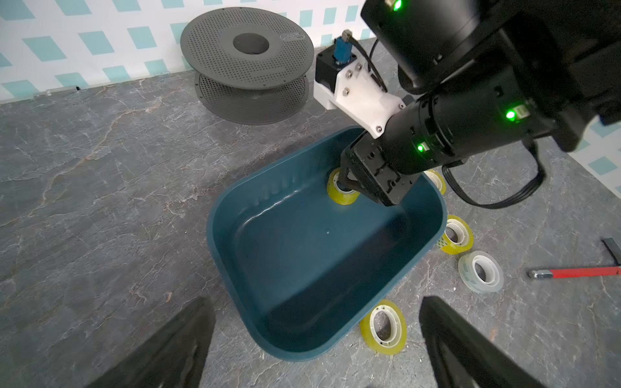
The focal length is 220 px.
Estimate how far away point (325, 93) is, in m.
0.223
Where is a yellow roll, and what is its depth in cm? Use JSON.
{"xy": [458, 247], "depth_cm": 28.4}
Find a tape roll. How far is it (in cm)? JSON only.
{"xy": [391, 345], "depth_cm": 22.0}
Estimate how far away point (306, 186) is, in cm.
30.5
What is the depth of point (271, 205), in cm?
28.3
